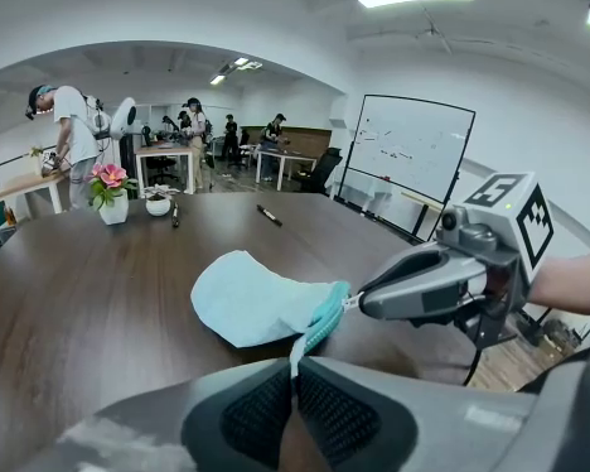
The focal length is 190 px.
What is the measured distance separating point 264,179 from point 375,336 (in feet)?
14.57

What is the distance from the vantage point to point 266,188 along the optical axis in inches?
148.10

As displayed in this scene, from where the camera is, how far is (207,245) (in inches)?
14.03

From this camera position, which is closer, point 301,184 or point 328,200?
point 328,200

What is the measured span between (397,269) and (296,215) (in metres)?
0.44

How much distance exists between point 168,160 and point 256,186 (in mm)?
1835

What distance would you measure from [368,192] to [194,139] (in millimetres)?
2731

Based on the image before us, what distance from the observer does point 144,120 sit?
3624 mm

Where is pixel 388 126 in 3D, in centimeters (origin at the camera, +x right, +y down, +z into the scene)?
(95.7, -114.3, 176.4)

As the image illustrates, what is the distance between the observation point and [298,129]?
416.2 cm

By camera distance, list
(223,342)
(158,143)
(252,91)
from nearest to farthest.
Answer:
(223,342) < (158,143) < (252,91)

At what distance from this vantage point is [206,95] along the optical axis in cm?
443.7

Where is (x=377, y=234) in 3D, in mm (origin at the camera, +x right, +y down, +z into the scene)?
(264, -10, 589)

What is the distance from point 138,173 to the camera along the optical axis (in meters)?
2.00

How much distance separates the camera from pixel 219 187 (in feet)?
11.10

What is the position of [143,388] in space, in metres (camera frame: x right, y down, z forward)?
(-0.146, 0.140, 0.115)

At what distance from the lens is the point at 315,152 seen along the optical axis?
3958 mm

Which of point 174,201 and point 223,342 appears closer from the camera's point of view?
point 223,342

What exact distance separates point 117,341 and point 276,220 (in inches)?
16.75

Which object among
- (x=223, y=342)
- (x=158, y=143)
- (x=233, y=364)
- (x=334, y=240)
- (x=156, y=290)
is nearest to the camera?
(x=233, y=364)

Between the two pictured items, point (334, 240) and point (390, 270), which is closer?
point (390, 270)

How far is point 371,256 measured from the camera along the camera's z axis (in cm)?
43.9

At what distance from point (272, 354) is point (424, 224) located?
3.07m
